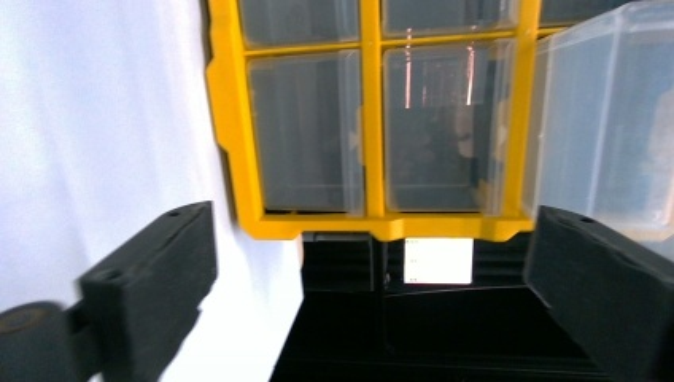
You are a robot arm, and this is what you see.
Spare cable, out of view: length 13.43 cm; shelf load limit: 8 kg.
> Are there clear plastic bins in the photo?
Yes, there are.
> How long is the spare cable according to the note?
The spare cable is 13.43 cm long.
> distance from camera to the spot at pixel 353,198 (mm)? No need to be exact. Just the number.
252
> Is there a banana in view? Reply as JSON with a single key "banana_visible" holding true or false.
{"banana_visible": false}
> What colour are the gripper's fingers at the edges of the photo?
The gripper's fingers are black.
